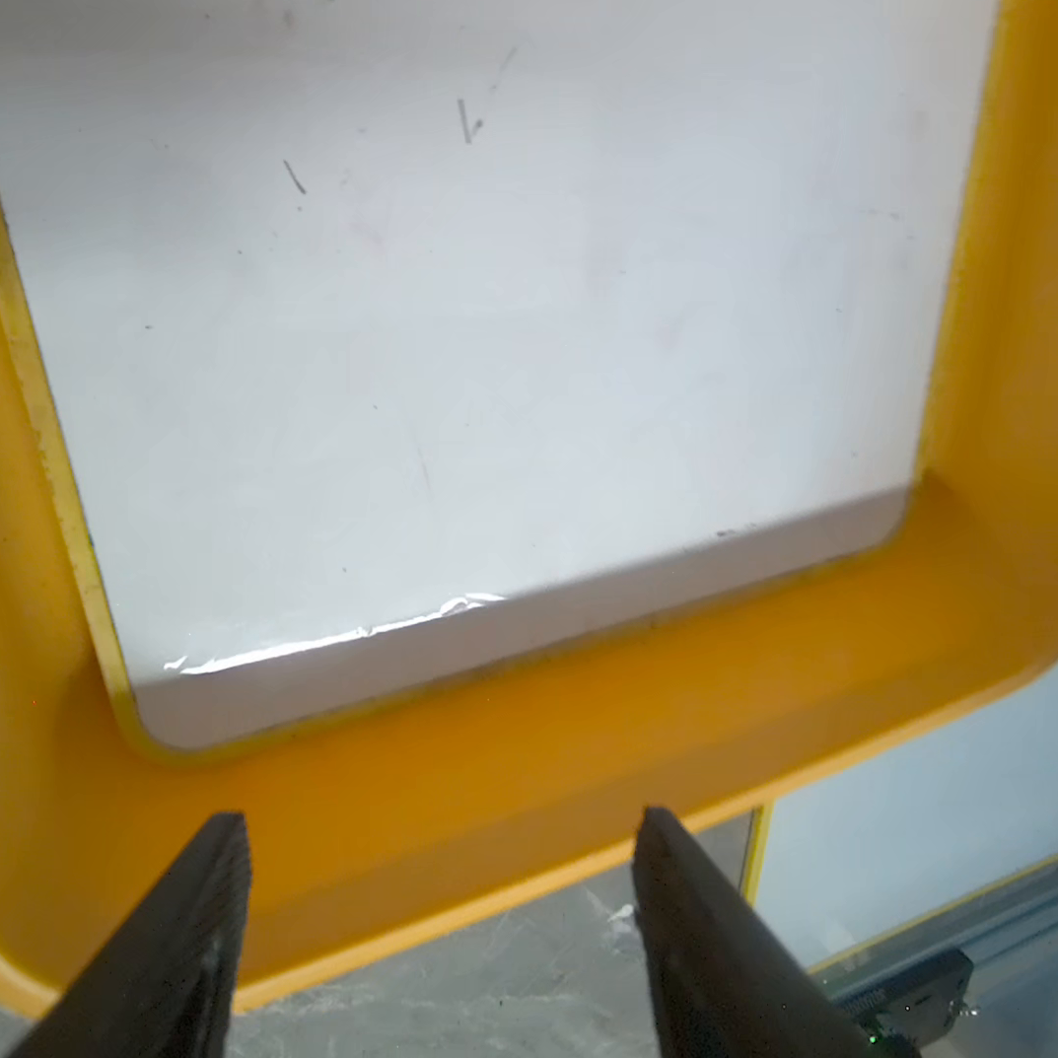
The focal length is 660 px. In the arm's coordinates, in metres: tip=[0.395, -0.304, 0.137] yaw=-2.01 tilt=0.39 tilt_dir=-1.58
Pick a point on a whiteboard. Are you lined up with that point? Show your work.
Whiteboard: at (480, 196)
Where the gripper would land: (315, 547)
Gap right in the picture ≈ 0.047 m
Gap up in the picture ≈ 0.087 m
Picture right, in the arm's axes = (cos(yaw), sin(yaw)) = (cos(-2.01), sin(-2.01)) = (-0.425, -0.905)
Picture up, in the arm's axes = (-sin(yaw), cos(yaw)) = (0.905, -0.425)
Move = gap right × picture right + gap up × picture up = 0.047 × (-0.425, -0.905) + 0.087 × (0.905, -0.425) = (0.059, -0.080) m
Goal = tip + move = (0.395, -0.304) + (0.059, -0.080) = (0.454, -0.384) m
Length of the move = √(0.059² + (-0.080)²) = 0.099 m
Lined up (within 0.02 m)? 0.099 ≥ 0.02, so no
